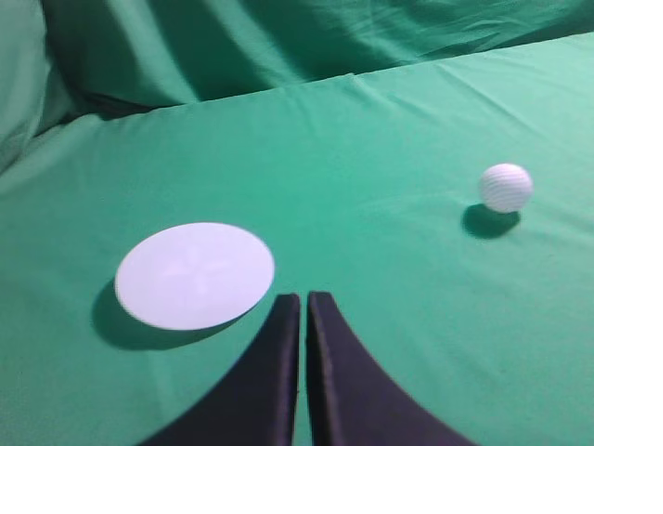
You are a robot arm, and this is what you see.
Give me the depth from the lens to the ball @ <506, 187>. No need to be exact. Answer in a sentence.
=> Along the camera's viewing axis, the ball @ <506, 187> is 35cm out.
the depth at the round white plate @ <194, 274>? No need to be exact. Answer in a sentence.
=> The camera sees the round white plate @ <194, 274> at a depth of 35cm.
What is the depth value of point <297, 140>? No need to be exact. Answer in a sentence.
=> In camera coordinates, point <297, 140> has a depth of 54cm.
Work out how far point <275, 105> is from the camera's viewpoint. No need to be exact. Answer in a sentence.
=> Looking through the camera, point <275, 105> is about 65cm away.
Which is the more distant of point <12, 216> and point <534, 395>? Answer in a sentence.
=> Out of point <12, 216> and point <534, 395>, the one further from the camera is point <12, 216>.
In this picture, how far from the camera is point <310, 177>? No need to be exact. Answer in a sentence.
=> Point <310, 177> is at a depth of 47cm.
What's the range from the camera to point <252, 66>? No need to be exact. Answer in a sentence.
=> The estimated depth of point <252, 66> from the camera is 71cm.
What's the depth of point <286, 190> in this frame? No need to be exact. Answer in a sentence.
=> Point <286, 190> has a depth from the camera of 45cm.
